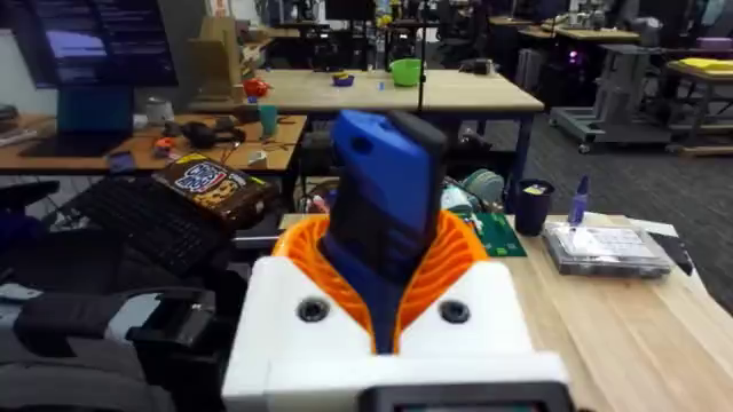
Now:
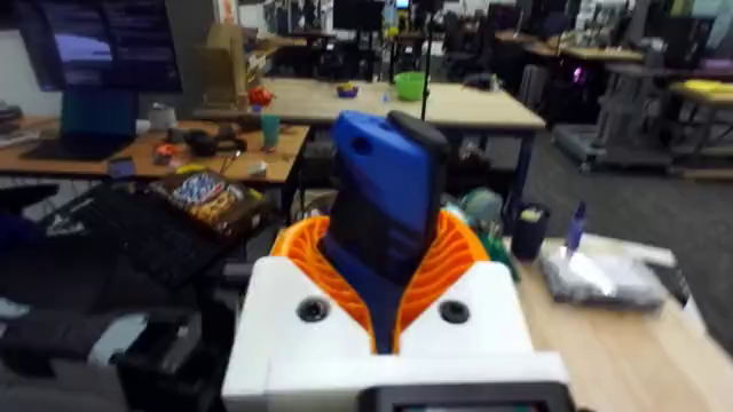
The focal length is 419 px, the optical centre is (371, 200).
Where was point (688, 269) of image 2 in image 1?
[690, 242]
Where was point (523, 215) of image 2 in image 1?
[527, 191]
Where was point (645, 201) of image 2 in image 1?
[645, 180]
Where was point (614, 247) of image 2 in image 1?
[618, 220]
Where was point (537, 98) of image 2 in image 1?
[534, 81]
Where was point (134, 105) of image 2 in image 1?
[130, 101]
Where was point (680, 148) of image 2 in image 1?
[679, 126]
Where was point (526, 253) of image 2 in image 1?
[530, 229]
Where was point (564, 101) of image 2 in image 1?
[560, 83]
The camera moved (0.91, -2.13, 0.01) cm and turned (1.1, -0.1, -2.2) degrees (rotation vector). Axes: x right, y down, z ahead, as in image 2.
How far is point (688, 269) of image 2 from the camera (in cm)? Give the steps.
In image 1: (690, 242)
Lens distortion: small
Corrected for the turn = (690, 242) rotated by (-1.1, 0.1, 2.2) degrees = (690, 262)
Shift in y = 262 − 269 = -7 px, too small to triangulate
Depth ≈ 215.8 cm
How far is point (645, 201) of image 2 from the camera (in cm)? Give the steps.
In image 1: (645, 180)
Lens distortion: small
Corrected for the turn = (645, 180) rotated by (-1.1, 0.1, 2.2) degrees = (646, 199)
Shift in y = 199 − 201 = -2 px, too small to triangulate
Depth ≈ 287.2 cm
